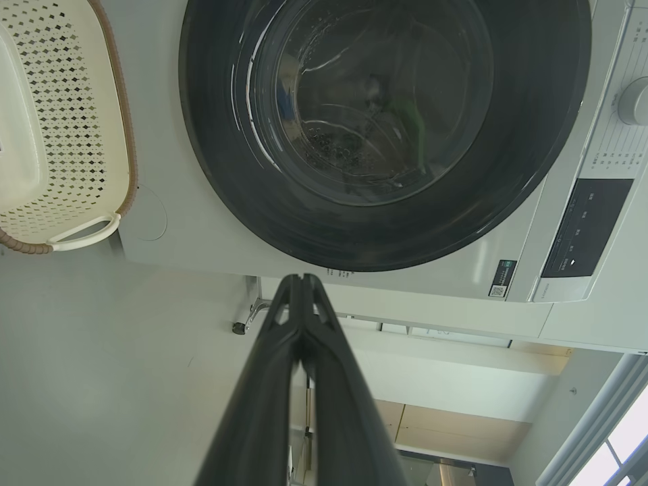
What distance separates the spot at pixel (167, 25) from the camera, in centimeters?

Roughly 40.2 cm

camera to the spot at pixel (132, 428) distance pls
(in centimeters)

Roughly 71.8 cm

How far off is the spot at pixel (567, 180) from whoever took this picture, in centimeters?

Roughly 43.1 cm

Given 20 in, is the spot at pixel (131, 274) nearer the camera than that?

No

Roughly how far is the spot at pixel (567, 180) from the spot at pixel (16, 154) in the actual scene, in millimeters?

Roughly 718 mm

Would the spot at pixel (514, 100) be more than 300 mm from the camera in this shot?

Yes

